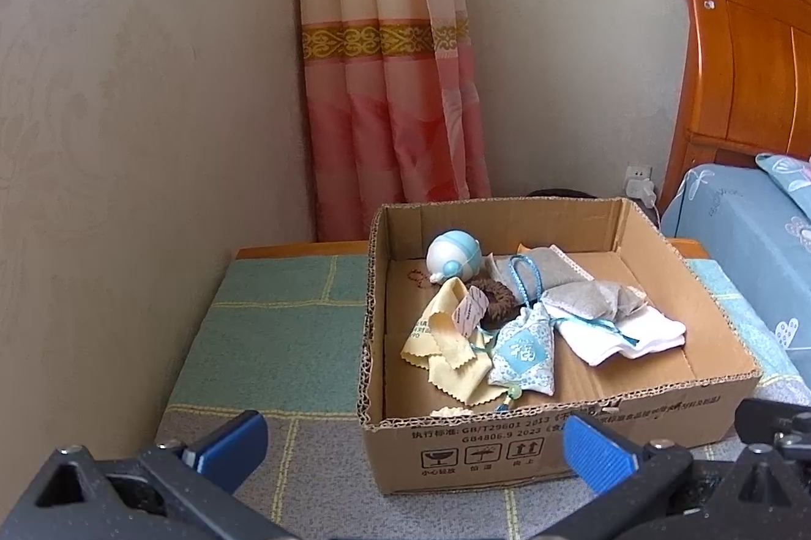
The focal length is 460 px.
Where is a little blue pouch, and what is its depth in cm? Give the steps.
Location: (524, 342)
Opposite edges: (495, 341), (553, 350)
Apparent size = sqrt((553 - 495)^2 + (350 - 341)^2) = 59 px
Real size ≈ 4.2 cm
Distance from the camera = focal length * real size / apparent size = 460 * 4.2 / 59 = 32.7 cm
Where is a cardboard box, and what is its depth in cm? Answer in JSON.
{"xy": [684, 394], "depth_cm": 22.2}
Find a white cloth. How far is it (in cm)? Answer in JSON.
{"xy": [657, 334], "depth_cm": 31.4}
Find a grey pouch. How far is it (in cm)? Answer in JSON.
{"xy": [609, 301], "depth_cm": 33.0}
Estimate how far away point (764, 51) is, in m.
0.79
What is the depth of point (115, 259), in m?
0.28
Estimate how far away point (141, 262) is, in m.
0.31
